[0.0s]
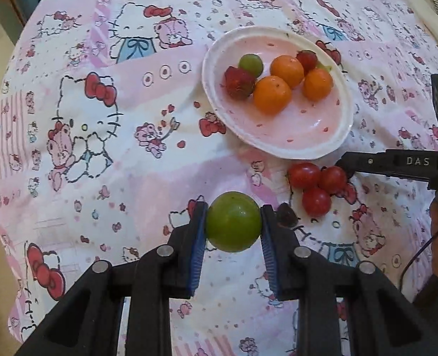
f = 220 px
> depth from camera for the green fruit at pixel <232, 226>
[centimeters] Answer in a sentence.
The estimated depth of the green fruit at pixel <232, 226> from the camera is 10.3 cm.
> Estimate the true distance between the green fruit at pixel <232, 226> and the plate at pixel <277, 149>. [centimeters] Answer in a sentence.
The straight-line distance between the green fruit at pixel <232, 226> and the plate at pixel <277, 149> is 13.3 cm.
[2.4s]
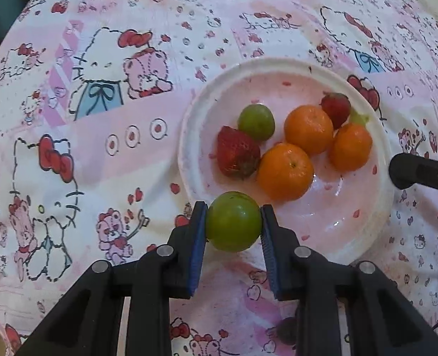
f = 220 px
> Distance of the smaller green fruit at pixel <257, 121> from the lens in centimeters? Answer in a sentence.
In camera coordinates, the smaller green fruit at pixel <257, 121> has a depth of 16.8 cm.
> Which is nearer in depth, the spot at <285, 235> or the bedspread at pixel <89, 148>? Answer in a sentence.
Between the spot at <285, 235> and the bedspread at pixel <89, 148>, the lens is nearest to the spot at <285, 235>.
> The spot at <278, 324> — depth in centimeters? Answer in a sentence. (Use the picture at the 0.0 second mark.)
From where the picture was taken, the spot at <278, 324> is about 15.9 cm away.
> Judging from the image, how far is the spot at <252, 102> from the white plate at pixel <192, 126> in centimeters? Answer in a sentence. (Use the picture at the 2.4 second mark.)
The real-world distance between the spot at <252, 102> and the white plate at pixel <192, 126> is approximately 6.7 cm.
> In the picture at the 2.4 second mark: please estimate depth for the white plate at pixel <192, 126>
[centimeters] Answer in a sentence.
The white plate at pixel <192, 126> has a depth from the camera of 16.6 cm.
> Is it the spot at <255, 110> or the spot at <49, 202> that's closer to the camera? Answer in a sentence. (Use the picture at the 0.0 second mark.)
In the comparison between the spot at <255, 110> and the spot at <49, 202>, the closer to the camera is the spot at <49, 202>.
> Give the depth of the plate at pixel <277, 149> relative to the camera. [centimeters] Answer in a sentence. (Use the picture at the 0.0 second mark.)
Seen from the camera, the plate at pixel <277, 149> lies at a depth of 21.3 cm.
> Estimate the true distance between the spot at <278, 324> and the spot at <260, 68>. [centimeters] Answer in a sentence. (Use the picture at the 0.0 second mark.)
The vector from the spot at <278, 324> to the spot at <260, 68> has a length of 27.4 cm.
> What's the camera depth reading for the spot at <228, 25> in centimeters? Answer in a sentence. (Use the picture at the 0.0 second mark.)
The camera is separated from the spot at <228, 25> by 25.5 cm.
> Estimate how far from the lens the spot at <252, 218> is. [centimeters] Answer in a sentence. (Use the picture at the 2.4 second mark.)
The camera sees the spot at <252, 218> at a depth of 10.6 cm.
